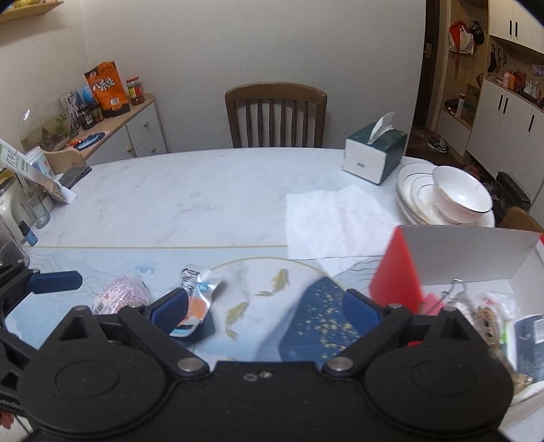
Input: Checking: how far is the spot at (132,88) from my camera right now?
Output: ~0.90 meters
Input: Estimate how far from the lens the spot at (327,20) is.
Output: ~0.76 meters
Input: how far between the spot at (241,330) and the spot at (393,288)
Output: ~0.17 meters
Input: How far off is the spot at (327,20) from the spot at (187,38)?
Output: ~0.61 meters
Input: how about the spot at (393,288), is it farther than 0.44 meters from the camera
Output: No
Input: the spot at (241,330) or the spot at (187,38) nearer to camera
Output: The spot at (241,330)
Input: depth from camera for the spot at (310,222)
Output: ~0.38 meters
